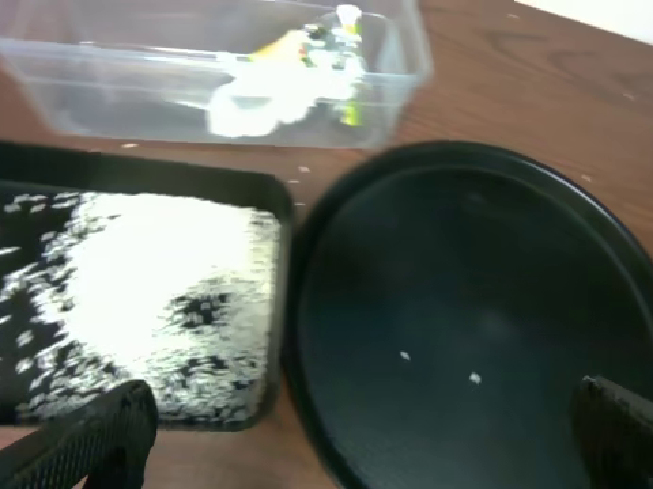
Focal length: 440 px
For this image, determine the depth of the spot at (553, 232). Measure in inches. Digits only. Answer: 16.4
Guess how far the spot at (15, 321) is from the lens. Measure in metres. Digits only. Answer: 0.312
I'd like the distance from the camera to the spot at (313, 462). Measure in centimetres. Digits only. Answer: 29.9
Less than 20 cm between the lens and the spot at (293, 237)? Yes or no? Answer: No
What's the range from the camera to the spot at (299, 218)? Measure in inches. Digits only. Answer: 15.2
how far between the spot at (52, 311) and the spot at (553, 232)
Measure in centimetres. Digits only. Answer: 42.6
